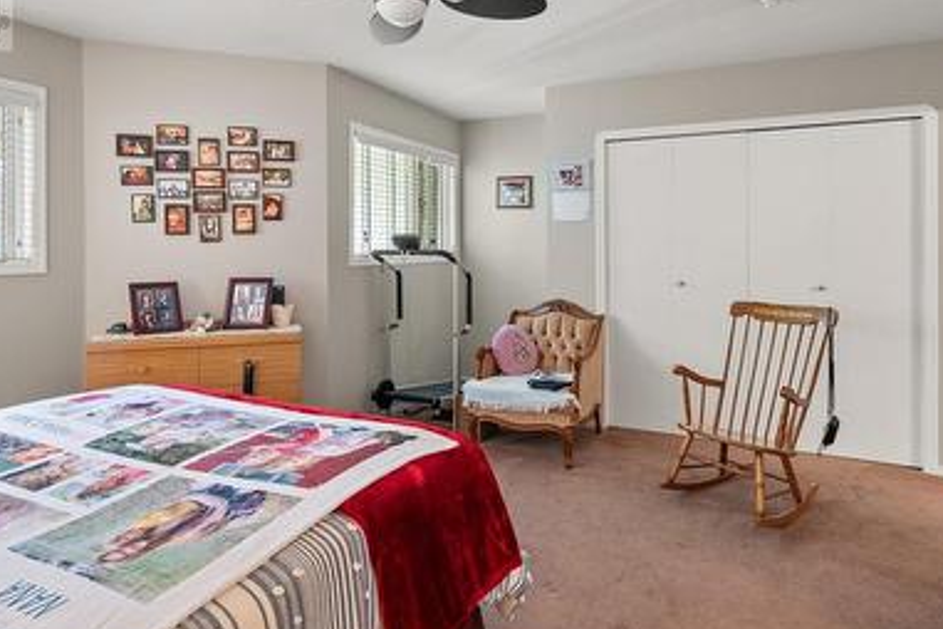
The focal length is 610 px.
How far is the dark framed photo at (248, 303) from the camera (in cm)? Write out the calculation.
Opposite edges: (248, 276), (248, 328)
Physical span ≈ 32.9 cm
Apparent span = 328 - 276 = 52 px
Depth = focal length × physical span / apparent span = 610 × 32.9 / 52 = 385.9 cm
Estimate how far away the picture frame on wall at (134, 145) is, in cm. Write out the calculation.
Opposite edges: (114, 145), (153, 145)
Physical span ≈ 23.7 cm
Apparent span = 153 - 114 = 39 px
Depth = focal length × physical span / apparent span = 610 × 23.7 / 39 = 370.7 cm
